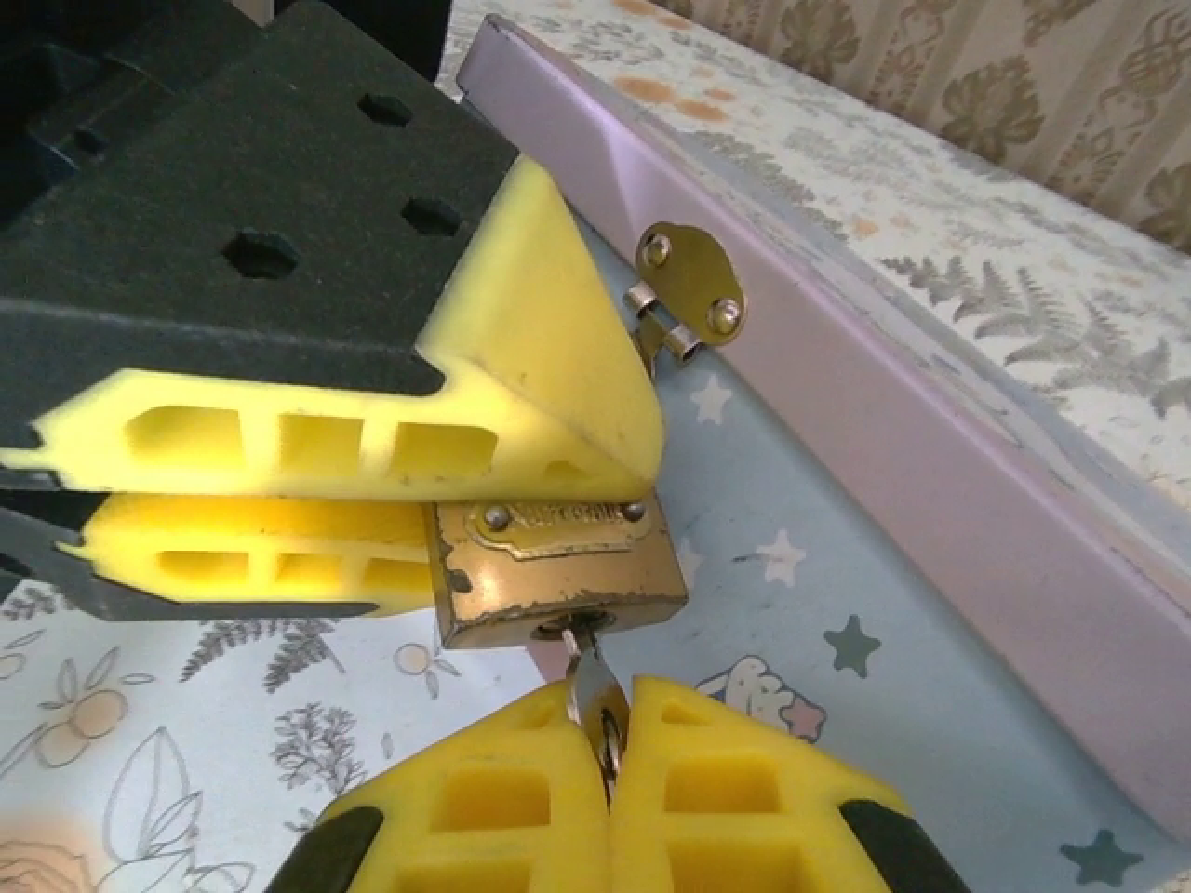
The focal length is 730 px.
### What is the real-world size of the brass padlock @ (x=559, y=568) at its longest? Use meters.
0.031 meters.

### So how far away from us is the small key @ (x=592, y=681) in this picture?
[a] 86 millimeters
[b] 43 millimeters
[a]

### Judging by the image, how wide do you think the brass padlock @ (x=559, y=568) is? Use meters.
0.015 meters.

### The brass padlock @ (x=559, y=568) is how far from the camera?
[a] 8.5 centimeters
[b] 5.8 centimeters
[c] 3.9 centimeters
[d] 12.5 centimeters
[a]

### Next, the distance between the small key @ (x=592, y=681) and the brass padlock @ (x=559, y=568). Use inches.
0.6 inches.

